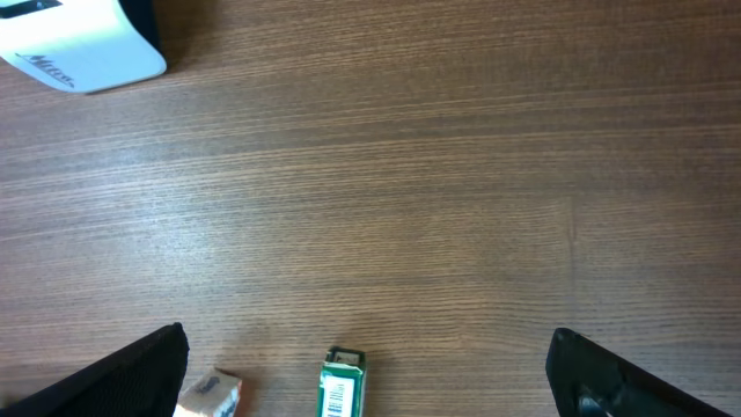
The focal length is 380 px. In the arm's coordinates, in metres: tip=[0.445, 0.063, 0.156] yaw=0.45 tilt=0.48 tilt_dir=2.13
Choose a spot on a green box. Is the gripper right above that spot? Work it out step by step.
Green box: pixel (340, 400)
Where the gripper would land: (381, 270)
Error right in the image ≈ -0.023 m
Error up in the image ≈ -0.075 m
Image right, in the arm's axes = (cos(yaw), sin(yaw)) = (cos(0.45), sin(0.45)) = (0.900, 0.435)
Image up, in the arm's axes = (-sin(yaw), cos(yaw)) = (-0.435, 0.900)
Move = error right × image right + error up × image up = -0.023 × (0.900, 0.435) + (-0.075) × (-0.435, 0.900) = (0.012, -0.078) m
New position = tip + move = (0.445, 0.063) + (0.012, -0.078) = (0.457, -0.015) m
Distance to move = √(0.012² + (-0.078)²) = 0.079 m
Lined up (within 0.02 m)? 0.079 ≥ 0.02, so no
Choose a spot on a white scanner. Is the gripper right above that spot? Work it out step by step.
White scanner: pixel (81, 44)
Where the gripper would land: (381, 270)
Error right in the image ≈ -0.184 m
Error up in the image ≈ 0.141 m
Image right, in the arm's axes = (cos(yaw), sin(yaw)) = (cos(0.45), sin(0.45)) = (0.900, 0.435)
Image up, in the arm's axes = (-sin(yaw), cos(yaw)) = (-0.435, 0.900)
Move = error right × image right + error up × image up = -0.184 × (0.900, 0.435) + 0.141 × (-0.435, 0.900) = (-0.227, 0.047) m
New position = tip + move = (0.445, 0.063) + (-0.227, 0.047) = (0.218, 0.110) m
Distance to move = √((-0.227)² + 0.047²) = 0.232 m
Lined up (within 0.02 m)? 0.232 ≥ 0.02, so no
